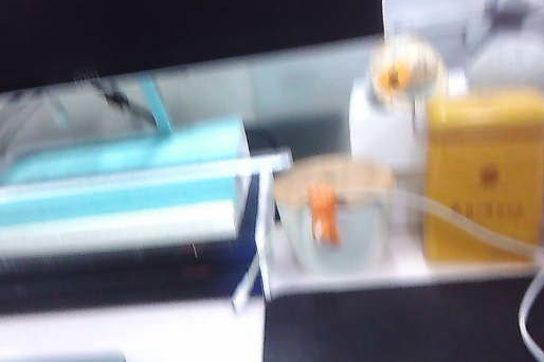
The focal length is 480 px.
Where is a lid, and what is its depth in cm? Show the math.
Location: (349, 175)
Opposite edges: (274, 184), (391, 174)
Apparent size = √((391 − 274)² + (184 − 174)²) = 117 px
True size ≈ 9.8 cm
Depth = focal length × true size ÷ apparent size = 480 × 9.8 ÷ 117 = 40.2 cm
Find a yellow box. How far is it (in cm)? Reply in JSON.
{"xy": [488, 138], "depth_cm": 35.7}
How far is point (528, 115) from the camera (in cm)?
34.2
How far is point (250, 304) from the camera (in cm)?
39.9
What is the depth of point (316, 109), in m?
0.600
